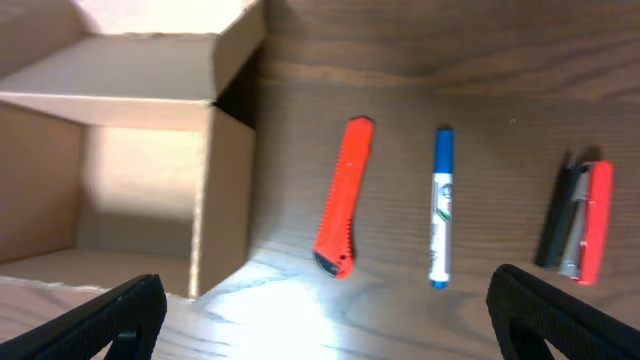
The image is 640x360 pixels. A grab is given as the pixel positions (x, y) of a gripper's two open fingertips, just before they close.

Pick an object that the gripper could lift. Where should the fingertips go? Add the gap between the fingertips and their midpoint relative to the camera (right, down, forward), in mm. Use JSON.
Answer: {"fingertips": [[318, 191], [368, 199]], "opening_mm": 48, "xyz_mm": [25, 15, 305]}

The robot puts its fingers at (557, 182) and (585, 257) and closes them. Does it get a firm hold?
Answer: No

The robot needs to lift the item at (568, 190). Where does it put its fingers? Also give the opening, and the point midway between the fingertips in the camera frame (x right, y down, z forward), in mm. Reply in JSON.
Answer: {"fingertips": [[540, 209], [607, 228]], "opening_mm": 55, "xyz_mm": [222, 35, 279]}

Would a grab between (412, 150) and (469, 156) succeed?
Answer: No

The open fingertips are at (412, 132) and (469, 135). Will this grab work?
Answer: No

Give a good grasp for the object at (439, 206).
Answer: [[418, 207], [460, 209]]

